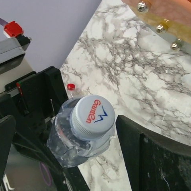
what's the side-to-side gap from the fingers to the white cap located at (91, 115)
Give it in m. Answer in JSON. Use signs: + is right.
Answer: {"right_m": 0.022}
